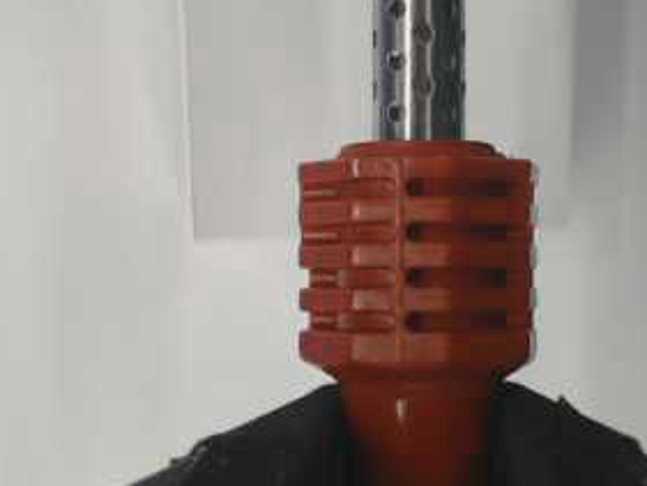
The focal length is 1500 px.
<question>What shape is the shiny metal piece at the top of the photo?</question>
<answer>A straight cylinder</answer>
<question>The spot at [415, 289] is how far from the camera, in metres? Round it.</question>
<answer>The spot at [415, 289] sits about 0.15 m away.</answer>
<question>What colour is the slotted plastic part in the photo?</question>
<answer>The slotted plastic part is reddish-orange.</answer>
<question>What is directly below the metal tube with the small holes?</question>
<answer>A ribbed, slotted plastic collar is directly below the metal tube.</answer>
<question>Depth of pixel [217, 194] from the viewer, in metres? Round it.</question>
<answer>About 0.23 m.</answer>
